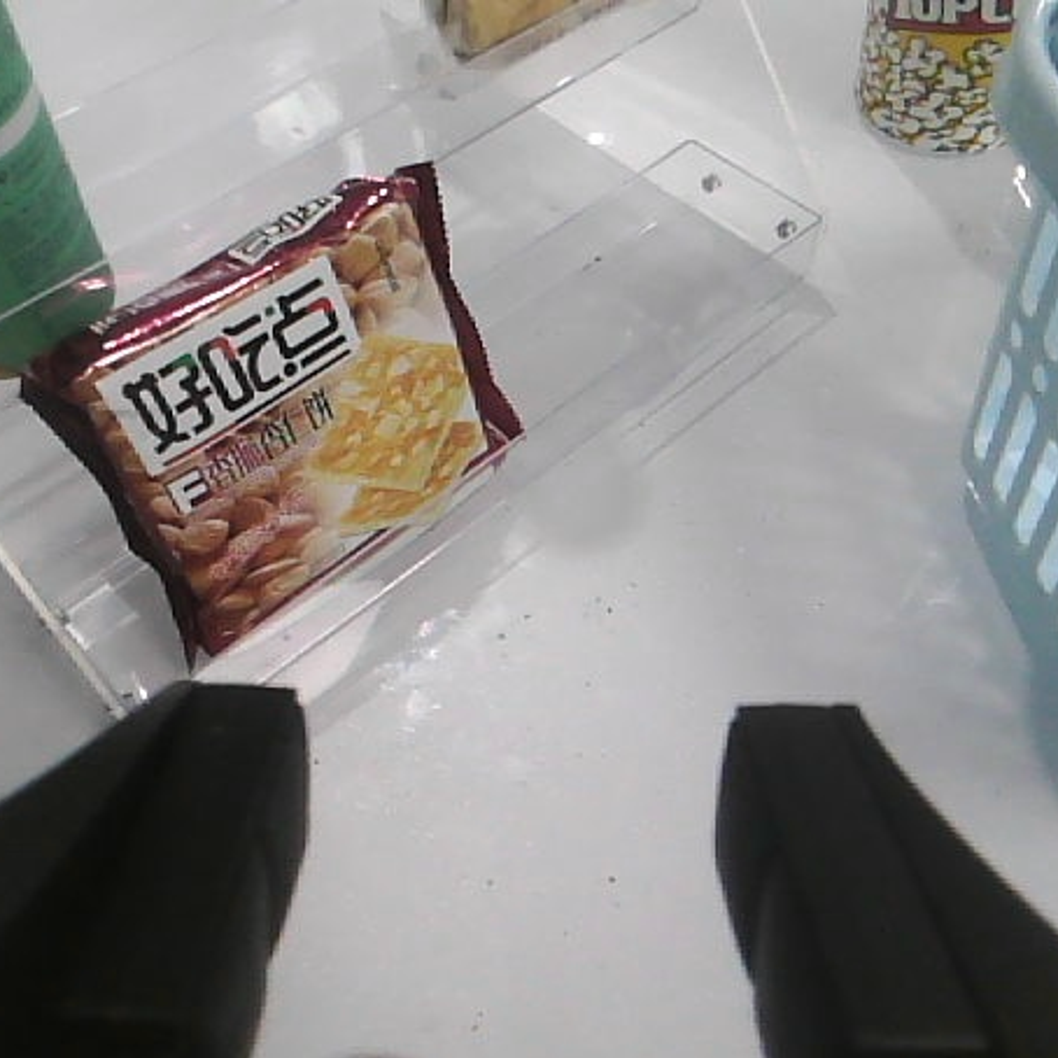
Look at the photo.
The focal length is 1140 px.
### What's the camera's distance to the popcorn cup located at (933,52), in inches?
20.7

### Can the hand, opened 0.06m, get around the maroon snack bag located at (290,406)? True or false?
False.

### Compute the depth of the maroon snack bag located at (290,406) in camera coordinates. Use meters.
0.362

